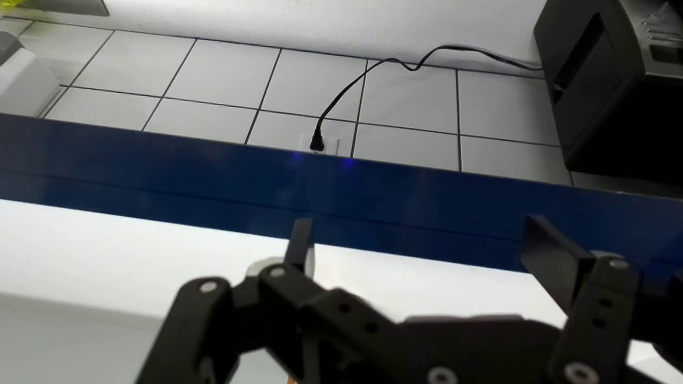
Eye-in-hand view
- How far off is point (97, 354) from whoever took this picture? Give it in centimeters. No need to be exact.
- 48 cm
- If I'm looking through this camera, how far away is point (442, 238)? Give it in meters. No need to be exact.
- 0.25 m
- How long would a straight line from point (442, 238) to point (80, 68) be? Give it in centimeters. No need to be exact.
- 91 cm
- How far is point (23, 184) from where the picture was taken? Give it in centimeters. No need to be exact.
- 27 cm
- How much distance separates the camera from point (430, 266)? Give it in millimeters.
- 252 mm
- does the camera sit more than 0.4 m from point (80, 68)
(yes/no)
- Yes
